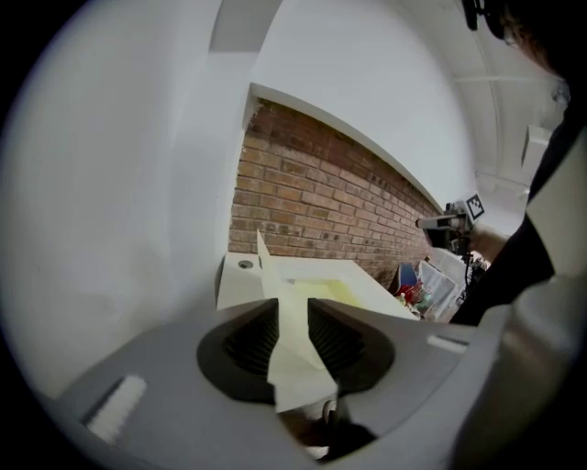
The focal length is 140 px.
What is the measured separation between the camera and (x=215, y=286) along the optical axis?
1.492 feet

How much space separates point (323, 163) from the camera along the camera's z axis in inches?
24.12

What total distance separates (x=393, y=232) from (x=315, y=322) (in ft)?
4.019

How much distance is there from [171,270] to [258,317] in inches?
19.91

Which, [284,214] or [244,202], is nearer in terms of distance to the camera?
[244,202]

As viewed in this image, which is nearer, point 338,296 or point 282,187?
point 338,296

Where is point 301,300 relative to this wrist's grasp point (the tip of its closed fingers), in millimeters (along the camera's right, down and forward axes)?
(11, 196, 367)

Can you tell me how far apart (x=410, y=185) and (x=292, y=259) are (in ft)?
3.554

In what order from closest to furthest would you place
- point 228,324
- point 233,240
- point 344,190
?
point 228,324 < point 233,240 < point 344,190

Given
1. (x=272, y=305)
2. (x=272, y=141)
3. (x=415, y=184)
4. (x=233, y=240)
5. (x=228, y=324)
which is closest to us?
(x=228, y=324)

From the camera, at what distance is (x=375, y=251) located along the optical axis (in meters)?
1.007

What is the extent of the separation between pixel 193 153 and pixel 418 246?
2059 millimetres

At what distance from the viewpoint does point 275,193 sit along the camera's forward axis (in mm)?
596

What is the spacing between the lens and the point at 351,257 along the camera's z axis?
0.929 m

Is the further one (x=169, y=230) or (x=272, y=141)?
(x=272, y=141)

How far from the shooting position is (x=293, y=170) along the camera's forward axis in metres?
0.582

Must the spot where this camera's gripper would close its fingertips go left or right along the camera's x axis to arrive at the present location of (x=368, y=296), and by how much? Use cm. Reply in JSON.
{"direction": "right", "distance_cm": 33.2}

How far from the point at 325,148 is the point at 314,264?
600 mm

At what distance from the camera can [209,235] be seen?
38.4cm

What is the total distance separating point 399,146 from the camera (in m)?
0.541

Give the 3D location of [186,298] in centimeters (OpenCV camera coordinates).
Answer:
(-42.7, 25.7, 42.4)

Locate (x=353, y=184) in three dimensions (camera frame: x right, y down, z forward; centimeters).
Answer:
(32.0, -26.8, 71.2)

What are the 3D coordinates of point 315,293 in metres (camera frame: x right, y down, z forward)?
(0.082, 0.248, 0.536)

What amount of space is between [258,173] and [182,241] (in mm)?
384

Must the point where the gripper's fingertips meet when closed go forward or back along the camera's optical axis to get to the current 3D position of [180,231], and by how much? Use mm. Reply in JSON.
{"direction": "forward", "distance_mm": 233}

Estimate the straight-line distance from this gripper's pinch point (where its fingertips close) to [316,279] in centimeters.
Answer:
52.1

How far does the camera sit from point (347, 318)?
0.222 feet
